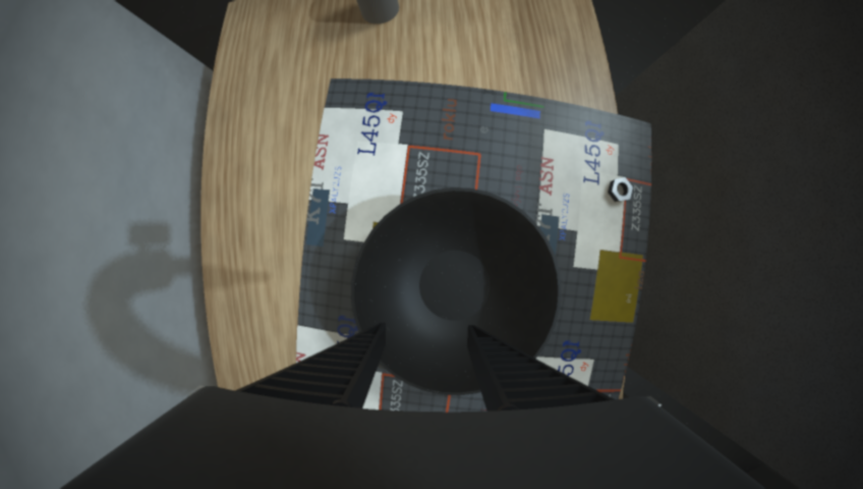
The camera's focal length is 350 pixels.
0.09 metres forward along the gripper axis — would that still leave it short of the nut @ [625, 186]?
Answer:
yes
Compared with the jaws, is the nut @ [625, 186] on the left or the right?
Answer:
right
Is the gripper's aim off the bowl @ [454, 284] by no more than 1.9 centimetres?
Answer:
no
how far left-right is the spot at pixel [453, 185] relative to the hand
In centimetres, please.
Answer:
2.8 right
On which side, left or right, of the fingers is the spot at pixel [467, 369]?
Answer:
right
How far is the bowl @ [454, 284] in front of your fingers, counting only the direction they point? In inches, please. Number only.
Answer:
8.8
